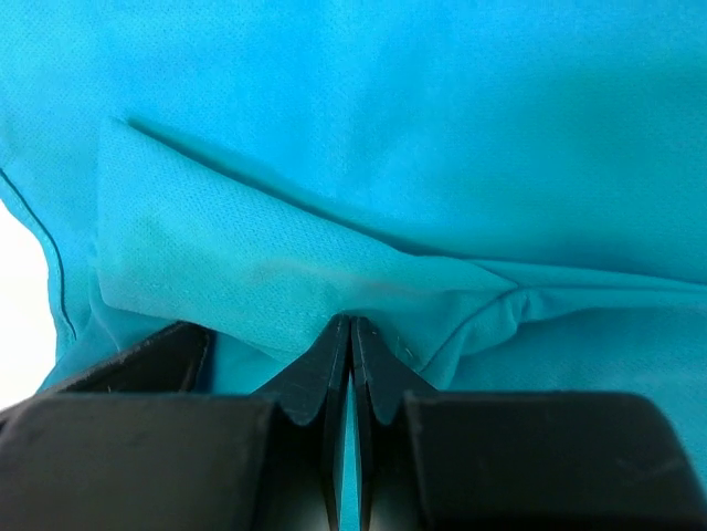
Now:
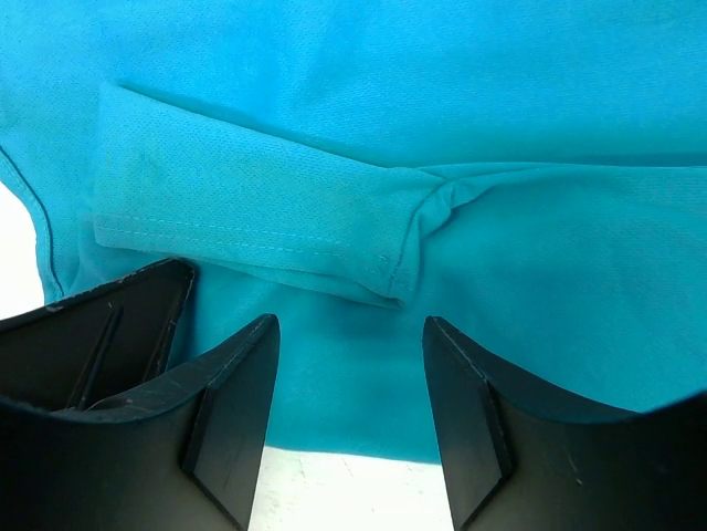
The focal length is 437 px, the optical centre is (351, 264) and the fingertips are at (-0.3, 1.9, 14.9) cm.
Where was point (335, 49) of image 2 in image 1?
[385, 93]
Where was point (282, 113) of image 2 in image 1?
[315, 170]
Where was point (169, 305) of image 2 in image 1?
[182, 378]
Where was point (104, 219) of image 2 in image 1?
[106, 279]
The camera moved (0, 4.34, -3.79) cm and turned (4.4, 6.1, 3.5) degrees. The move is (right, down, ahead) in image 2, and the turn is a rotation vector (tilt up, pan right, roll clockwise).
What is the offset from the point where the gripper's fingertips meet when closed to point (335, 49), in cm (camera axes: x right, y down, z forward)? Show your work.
In image 1: (385, 93)
Lens distortion: small
Without the rotation = (385, 93) rotated by (-4.4, -6.1, -3.5) degrees = (329, 131)
Disparity in y = 131 - 49 = 82 px
Pixels from centre = 131 - 264 = -133 px
Depth = (focal length * move down - pixels from centre * move ahead) / disparity = (437 * 4.34 - (-133) * (-3.79)) / 82 = (1896.58 - 504.07) / 82 = 1392.51 / 82 = 17.0 cm
Right of the camera = (x - centre x) * depth / focal length = (335 - 351) * 17.0 / 437 = -0.6 cm
Down from the camera = (y - centre y) * depth / focal length = (49 - 264) * 17.0 / 437 = -8.4 cm
From the fingertips = (right, down, depth) - fingertips = (-0.6, -8.4, 17.0) - (-0.3, 1.9, 14.9) = (-0.3, -10.3, 2.1) cm
Would the fingertips close on that exact spot? no
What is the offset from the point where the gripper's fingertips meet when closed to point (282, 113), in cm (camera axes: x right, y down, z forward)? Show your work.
In image 1: (315, 170)
Lens distortion: small
Without the rotation = (315, 170) rotated by (-4.4, -6.1, -3.5) degrees = (264, 207)
Disparity in y = 207 - 113 = 94 px
Pixels from centre = 207 - 264 = -57 px
Depth = (focal length * move down - pixels from centre * move ahead) / disparity = (437 * 4.34 - (-57) * (-3.79)) / 94 = (1896.58 - 216.03) / 94 = 1680.55 / 94 = 17.9 cm
Right of the camera = (x - centre x) * depth / focal length = (282 - 351) * 17.9 / 437 = -2.8 cm
Down from the camera = (y - centre y) * depth / focal length = (113 - 264) * 17.9 / 437 = -6.2 cm
From the fingertips = (right, down, depth) - fingertips = (-2.8, -6.2, 17.9) - (-0.3, 1.9, 14.9) = (-2.5, -8.1, 3.0) cm
Would the fingertips close on that exact spot? no
